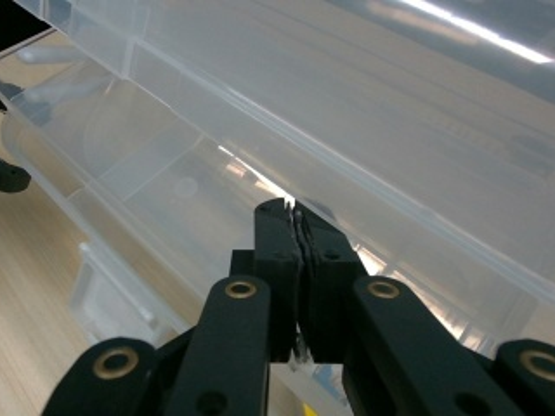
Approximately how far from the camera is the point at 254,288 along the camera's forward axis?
7.4cm

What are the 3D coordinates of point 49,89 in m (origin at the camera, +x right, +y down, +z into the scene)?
(-0.176, -0.092, 0.278)

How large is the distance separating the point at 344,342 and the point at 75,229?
0.30m

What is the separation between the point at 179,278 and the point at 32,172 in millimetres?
127

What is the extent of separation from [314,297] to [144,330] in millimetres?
145

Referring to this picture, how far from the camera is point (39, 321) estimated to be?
0.27 m

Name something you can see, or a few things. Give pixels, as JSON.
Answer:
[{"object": "clear plastic box", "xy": [373, 156]}]

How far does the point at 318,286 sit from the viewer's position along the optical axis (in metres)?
0.08

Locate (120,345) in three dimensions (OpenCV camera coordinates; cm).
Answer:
(-2.5, 2.2, 5.9)

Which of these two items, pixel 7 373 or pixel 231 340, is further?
pixel 7 373

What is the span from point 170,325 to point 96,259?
5.4 centimetres

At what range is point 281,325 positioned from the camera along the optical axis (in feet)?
0.27

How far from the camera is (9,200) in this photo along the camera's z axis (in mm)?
332

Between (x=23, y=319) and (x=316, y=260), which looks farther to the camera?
(x=23, y=319)

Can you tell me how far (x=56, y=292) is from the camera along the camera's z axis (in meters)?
0.28

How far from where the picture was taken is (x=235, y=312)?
2.61 inches

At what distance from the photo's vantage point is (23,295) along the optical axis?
283 mm

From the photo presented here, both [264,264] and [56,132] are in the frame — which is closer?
[264,264]
